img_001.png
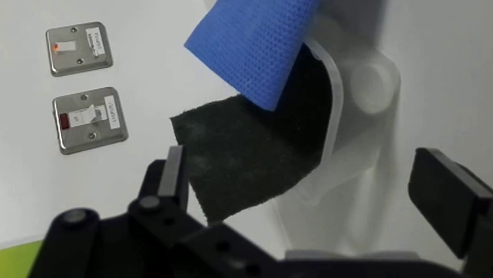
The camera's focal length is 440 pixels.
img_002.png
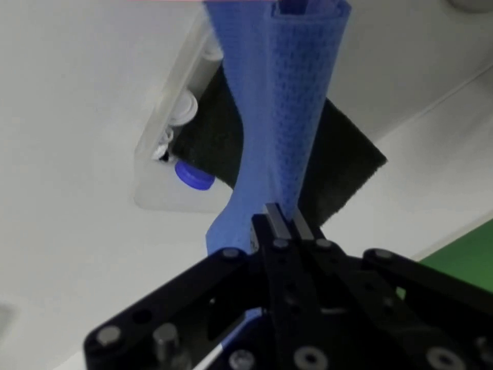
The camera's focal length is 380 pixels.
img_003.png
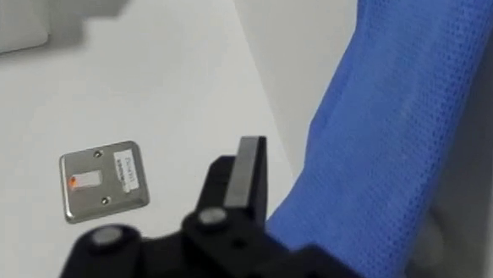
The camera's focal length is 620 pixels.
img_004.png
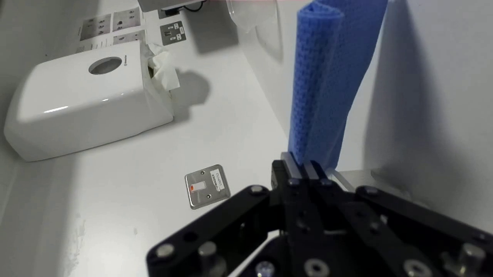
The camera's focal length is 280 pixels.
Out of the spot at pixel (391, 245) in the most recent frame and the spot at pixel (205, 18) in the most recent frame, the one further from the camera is the spot at pixel (205, 18) in the most recent frame.
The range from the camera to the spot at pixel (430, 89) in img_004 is 20 centimeters.
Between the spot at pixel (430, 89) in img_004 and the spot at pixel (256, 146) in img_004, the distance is 45 centimeters.
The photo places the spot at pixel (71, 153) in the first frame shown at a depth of 54 centimeters.
